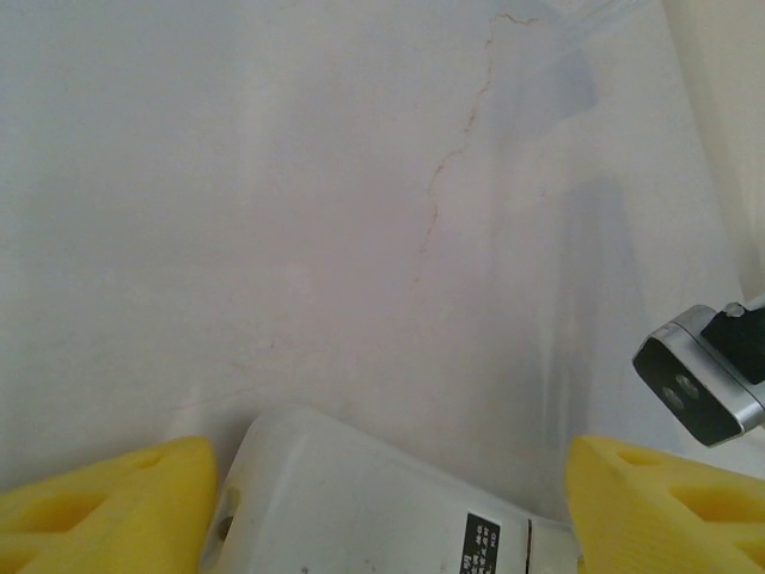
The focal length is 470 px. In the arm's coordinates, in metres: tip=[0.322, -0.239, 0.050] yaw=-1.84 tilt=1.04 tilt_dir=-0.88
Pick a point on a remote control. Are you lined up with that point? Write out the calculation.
Remote control: at (369, 508)
Spot straight below the gripper: (338, 460)
Offset right in the picture ~ 0.009 m
Offset up in the picture ~ -0.011 m
Picture right, in the arm's axes = (cos(yaw), sin(yaw)) = (cos(-1.84), sin(-1.84)) = (-0.266, -0.964)
Picture up, in the arm's axes = (-sin(yaw), cos(yaw)) = (0.964, -0.266)
Move = offset right * picture right + offset up * picture up = 0.009 * (-0.266, -0.964) + (-0.011) * (0.964, -0.266) = (-0.013, -0.006) m
Goal = tip + move = (0.322, -0.239) + (-0.013, -0.006) = (0.309, -0.245) m
Length of the move = sqrt((-0.013)**2 + (-0.006)**2) = 0.014 m
Lined up (within 0.02 m)? 0.014 < 0.02, so yes
